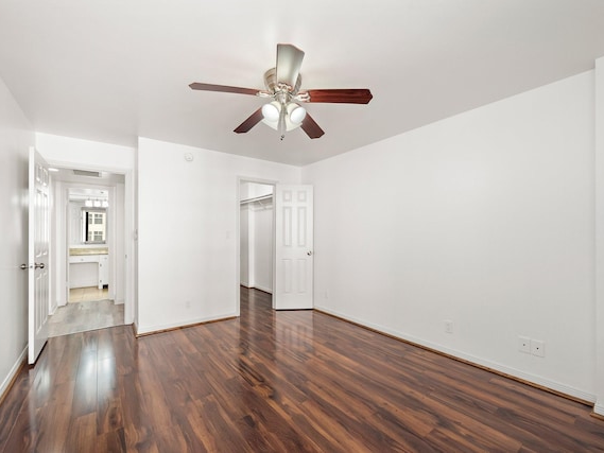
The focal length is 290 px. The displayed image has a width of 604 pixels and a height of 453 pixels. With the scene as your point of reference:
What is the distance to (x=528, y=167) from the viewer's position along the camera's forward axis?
2489 millimetres

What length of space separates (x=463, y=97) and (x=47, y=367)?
4628mm

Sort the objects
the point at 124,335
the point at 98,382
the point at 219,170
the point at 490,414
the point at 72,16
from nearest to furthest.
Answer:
the point at 72,16
the point at 490,414
the point at 98,382
the point at 124,335
the point at 219,170

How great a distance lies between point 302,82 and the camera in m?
2.23

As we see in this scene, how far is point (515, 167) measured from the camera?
2.56 meters

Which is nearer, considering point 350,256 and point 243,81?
point 243,81

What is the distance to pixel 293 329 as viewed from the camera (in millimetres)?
3793

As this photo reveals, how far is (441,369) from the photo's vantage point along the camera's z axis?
2.70 m

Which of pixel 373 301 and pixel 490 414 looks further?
pixel 373 301

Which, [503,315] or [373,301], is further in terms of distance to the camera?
[373,301]

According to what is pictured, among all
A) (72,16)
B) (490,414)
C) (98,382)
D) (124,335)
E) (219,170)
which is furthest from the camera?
(219,170)

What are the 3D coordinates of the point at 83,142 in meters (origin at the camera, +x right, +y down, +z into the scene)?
(-2.84, -1.09, 3.71)

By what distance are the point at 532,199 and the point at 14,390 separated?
4.58m

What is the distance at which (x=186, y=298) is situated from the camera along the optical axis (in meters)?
3.95

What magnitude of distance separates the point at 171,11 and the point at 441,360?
3.58 m

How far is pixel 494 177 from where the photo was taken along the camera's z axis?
270 cm

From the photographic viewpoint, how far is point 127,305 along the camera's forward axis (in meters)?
4.02

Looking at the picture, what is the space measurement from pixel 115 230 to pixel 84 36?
4386 millimetres

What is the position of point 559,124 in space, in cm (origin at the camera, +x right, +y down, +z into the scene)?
(211, -83, 233)

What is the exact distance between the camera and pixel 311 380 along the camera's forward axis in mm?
2476

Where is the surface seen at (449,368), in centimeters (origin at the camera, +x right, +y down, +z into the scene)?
(141, 136, 272)

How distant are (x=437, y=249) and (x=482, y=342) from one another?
3.20 feet

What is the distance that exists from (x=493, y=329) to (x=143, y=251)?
13.1 feet
